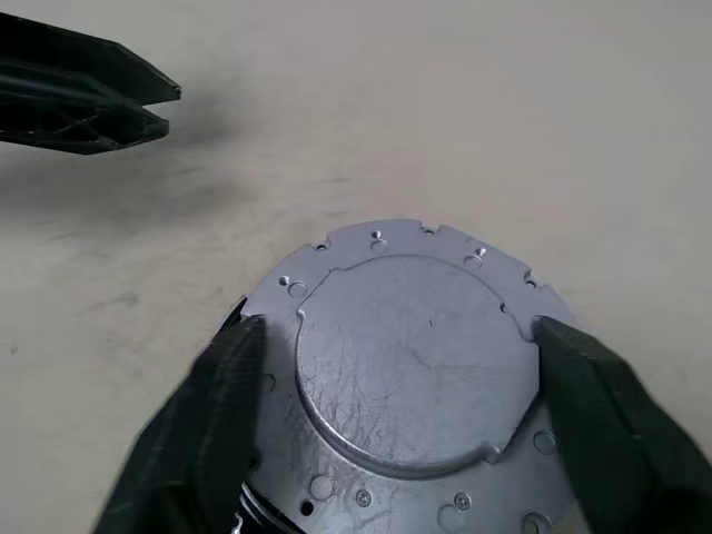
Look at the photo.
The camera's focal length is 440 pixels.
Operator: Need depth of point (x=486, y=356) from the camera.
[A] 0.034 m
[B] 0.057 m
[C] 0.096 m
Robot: C
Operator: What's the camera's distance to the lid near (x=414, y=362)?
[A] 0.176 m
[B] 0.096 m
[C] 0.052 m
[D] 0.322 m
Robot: B
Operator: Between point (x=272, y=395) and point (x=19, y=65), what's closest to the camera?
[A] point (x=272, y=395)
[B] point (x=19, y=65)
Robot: A
